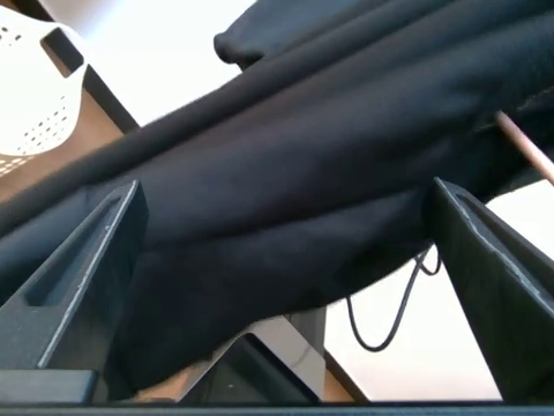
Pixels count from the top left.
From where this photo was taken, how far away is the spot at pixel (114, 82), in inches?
Roughly 58.8 inches.
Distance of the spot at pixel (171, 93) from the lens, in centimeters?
Roughly 147.4 centimeters.
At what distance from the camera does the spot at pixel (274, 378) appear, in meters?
Roughly 0.401 meters.
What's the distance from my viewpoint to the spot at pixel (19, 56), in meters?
Roughly 0.972 meters.
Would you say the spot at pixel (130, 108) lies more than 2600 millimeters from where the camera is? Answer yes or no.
No.
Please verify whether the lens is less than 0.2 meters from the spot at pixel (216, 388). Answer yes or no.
No.
